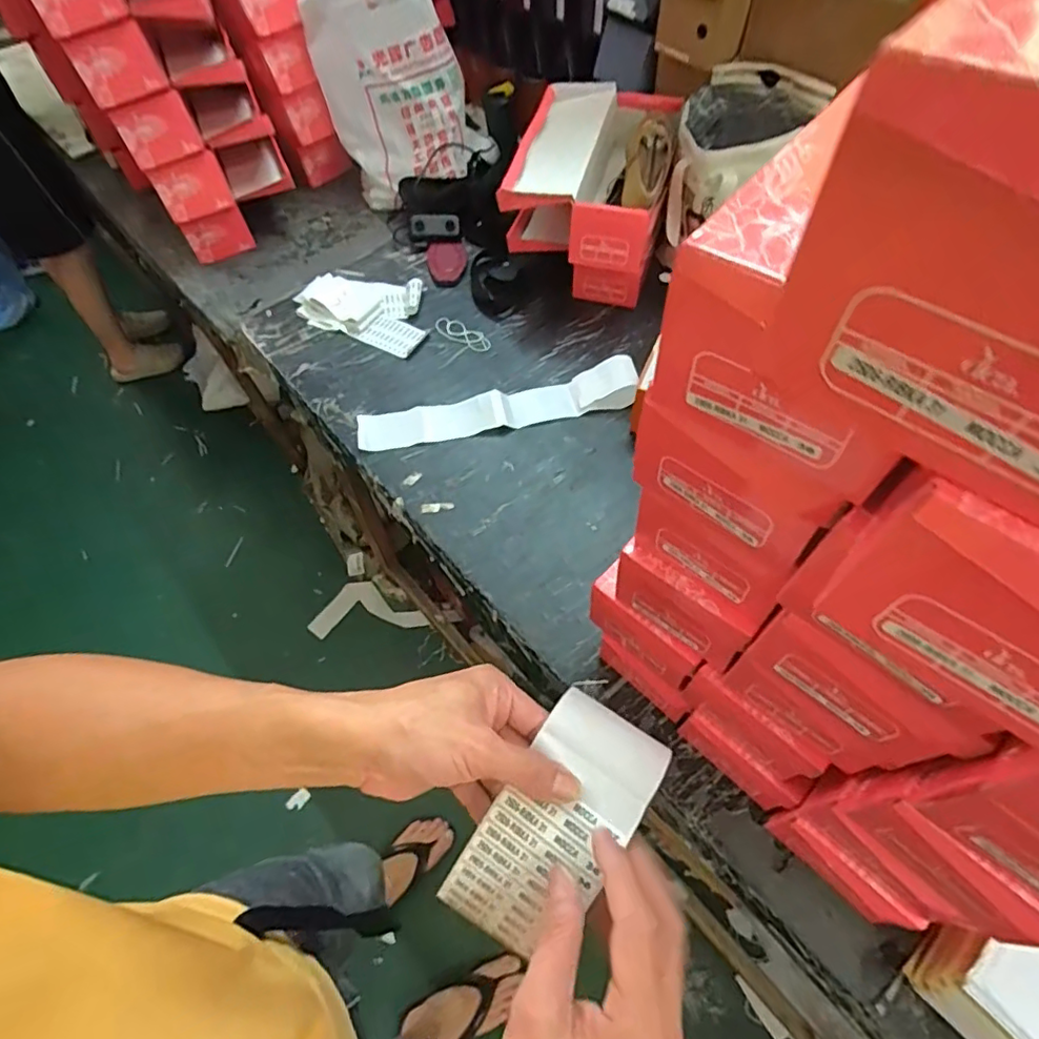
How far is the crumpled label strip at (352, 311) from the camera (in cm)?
110.6
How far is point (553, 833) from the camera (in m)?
0.338
